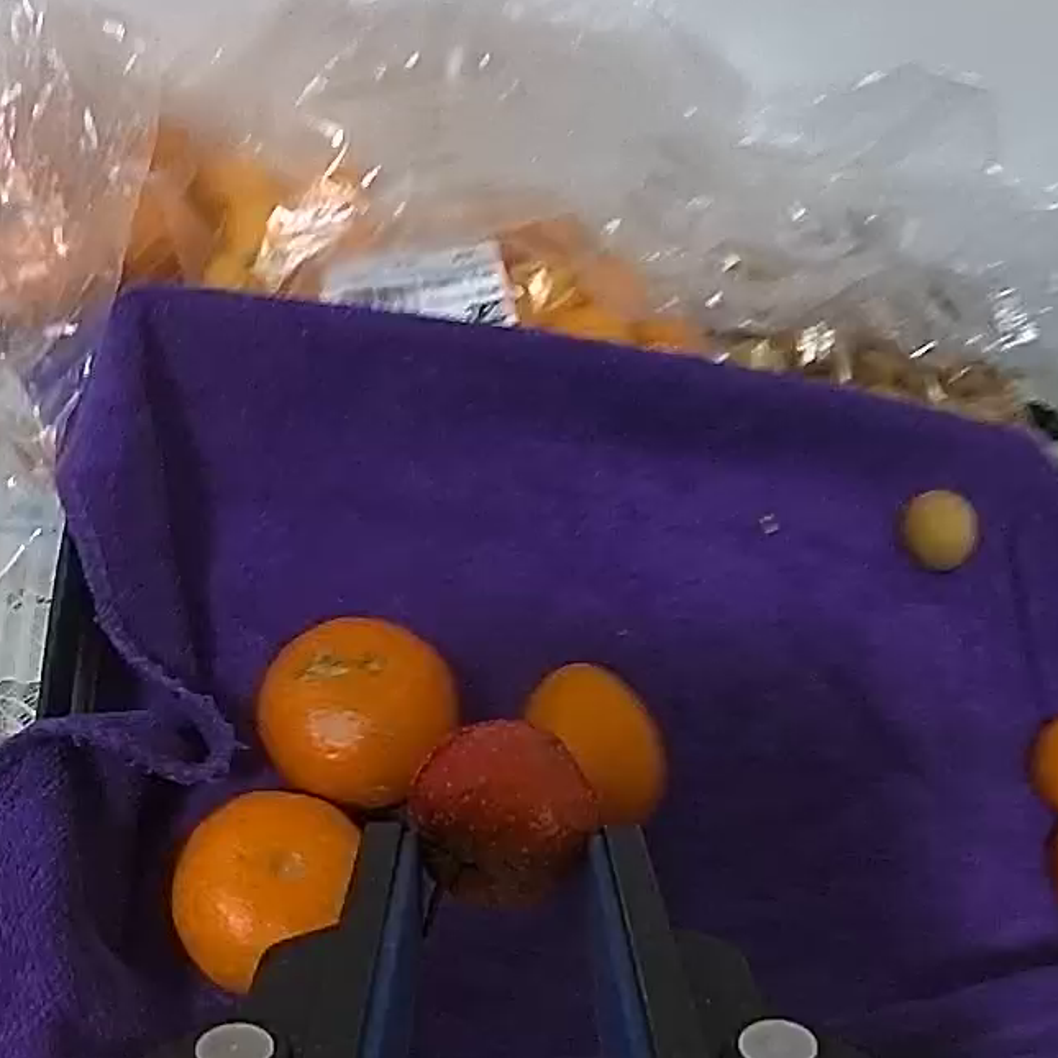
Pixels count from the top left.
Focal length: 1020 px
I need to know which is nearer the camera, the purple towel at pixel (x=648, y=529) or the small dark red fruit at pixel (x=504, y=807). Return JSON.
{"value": "small dark red fruit"}

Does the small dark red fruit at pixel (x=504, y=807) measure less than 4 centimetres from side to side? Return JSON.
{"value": true}

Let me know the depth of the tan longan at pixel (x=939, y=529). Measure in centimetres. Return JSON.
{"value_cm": 31.8}

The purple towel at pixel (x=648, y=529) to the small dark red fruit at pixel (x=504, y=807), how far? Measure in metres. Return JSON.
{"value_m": 0.187}

